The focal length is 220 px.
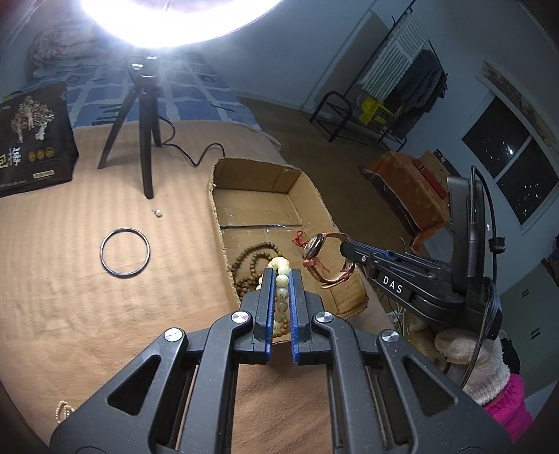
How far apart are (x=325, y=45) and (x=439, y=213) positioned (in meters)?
1.656

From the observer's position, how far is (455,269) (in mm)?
110

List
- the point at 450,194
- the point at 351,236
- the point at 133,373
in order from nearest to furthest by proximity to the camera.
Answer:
1. the point at 133,373
2. the point at 450,194
3. the point at 351,236

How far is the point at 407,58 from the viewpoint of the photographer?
4.238 ft

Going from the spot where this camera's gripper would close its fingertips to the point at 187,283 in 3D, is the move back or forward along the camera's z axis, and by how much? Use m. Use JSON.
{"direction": "forward", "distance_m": 0.106}

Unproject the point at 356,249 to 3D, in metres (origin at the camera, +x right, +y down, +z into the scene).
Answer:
(0.080, 0.030, 0.215)

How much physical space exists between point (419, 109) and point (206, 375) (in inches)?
101.51

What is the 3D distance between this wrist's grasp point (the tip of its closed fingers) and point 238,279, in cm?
15.3

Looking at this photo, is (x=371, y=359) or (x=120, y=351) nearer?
(x=371, y=359)

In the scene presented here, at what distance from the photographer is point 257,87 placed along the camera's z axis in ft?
5.194

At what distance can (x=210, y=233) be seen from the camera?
29.7cm

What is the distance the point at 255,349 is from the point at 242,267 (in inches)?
8.68

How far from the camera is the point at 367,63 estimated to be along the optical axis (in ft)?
4.230

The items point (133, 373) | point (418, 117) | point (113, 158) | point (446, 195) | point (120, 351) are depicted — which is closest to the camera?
point (133, 373)

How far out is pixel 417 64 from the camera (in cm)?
134.7

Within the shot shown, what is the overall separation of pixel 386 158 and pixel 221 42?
4.898ft

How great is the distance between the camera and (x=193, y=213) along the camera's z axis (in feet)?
0.998

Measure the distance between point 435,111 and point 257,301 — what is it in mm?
3376

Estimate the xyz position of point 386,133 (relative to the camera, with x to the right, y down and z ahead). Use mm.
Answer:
(1215, -990, 2099)

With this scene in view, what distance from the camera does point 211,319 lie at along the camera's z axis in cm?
22.3

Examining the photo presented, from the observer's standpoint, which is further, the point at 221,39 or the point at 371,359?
the point at 221,39

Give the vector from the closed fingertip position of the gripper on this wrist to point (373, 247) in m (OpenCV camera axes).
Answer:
(0.098, -0.006, 0.081)

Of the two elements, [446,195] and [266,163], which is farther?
[446,195]

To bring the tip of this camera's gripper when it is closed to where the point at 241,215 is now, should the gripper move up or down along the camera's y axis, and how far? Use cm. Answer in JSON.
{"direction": "up", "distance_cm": 4.3}

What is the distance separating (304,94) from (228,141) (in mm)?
1760

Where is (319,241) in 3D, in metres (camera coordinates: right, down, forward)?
(0.040, 0.022, 0.217)

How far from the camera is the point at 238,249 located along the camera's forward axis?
0.970 feet
